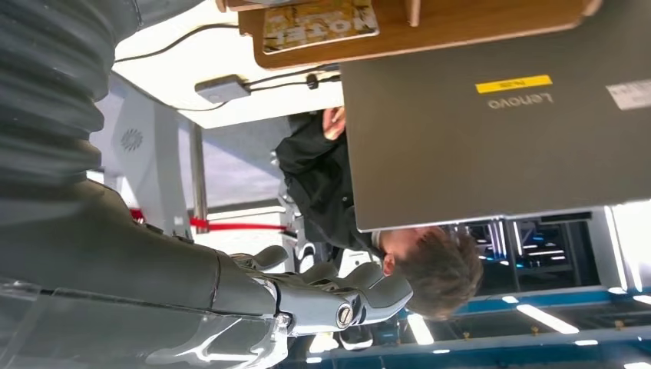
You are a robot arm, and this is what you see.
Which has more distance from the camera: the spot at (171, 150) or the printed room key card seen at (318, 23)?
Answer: the spot at (171, 150)
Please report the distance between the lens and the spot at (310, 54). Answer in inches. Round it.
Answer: around 8 in
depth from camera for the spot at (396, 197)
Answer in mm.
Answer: around 331 mm
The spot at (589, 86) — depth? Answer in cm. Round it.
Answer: around 35 cm
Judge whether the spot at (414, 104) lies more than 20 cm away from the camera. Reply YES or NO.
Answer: YES
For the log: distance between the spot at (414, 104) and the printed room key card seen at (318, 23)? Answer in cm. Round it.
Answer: around 24 cm
